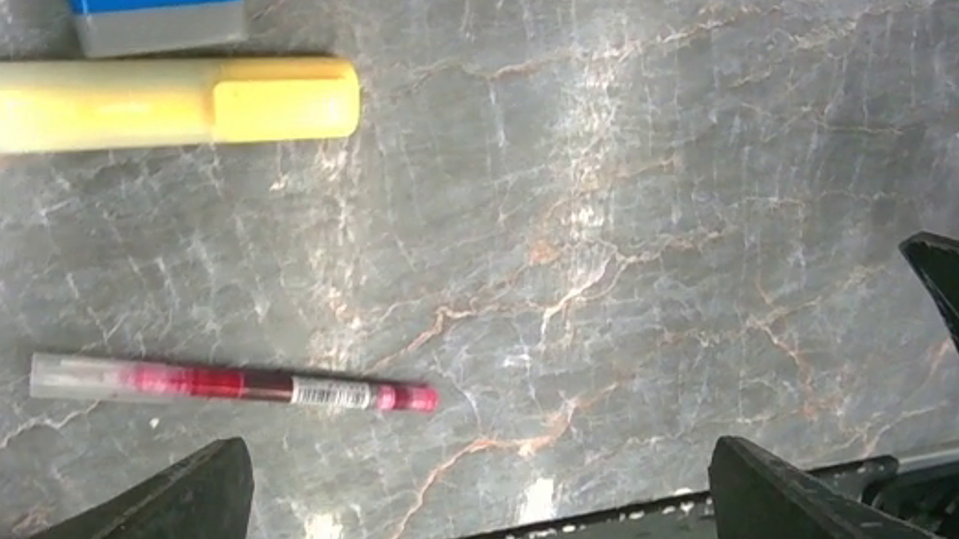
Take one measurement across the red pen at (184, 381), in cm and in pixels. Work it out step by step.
True span ≈ 14.0 cm
Edges: (30, 375), (435, 391)
Apparent span = √((435 - 30)² + (391 - 375)²) = 405 px
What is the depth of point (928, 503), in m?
0.522
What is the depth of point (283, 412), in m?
0.297
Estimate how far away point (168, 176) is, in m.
0.245
